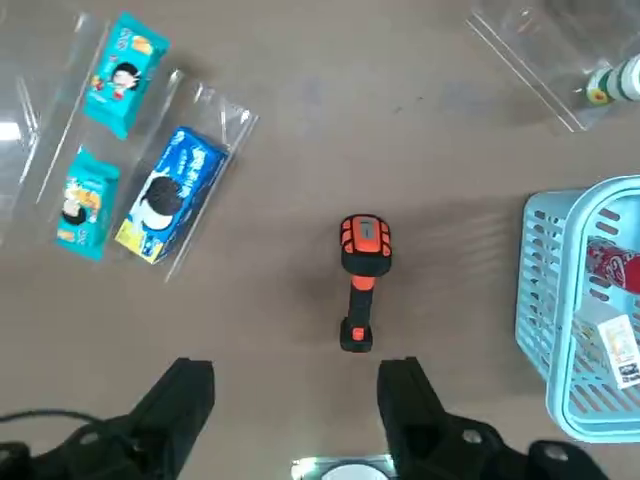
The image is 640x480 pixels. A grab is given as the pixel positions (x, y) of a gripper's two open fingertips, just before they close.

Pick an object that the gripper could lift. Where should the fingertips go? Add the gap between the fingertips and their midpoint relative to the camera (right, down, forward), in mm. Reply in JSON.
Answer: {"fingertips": [[342, 284], [378, 289]], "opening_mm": 53, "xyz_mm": [54, 62, 560]}

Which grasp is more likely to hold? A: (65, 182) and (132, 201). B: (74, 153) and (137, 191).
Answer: A

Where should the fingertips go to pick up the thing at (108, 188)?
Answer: [[59, 206], [127, 227]]

